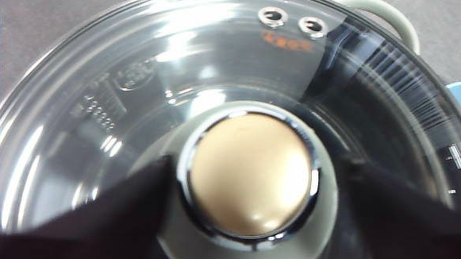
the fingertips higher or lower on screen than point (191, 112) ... lower
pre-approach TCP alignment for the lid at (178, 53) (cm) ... left by 4; up by 2
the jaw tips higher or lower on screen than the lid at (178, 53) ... lower
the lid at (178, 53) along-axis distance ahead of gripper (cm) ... 8
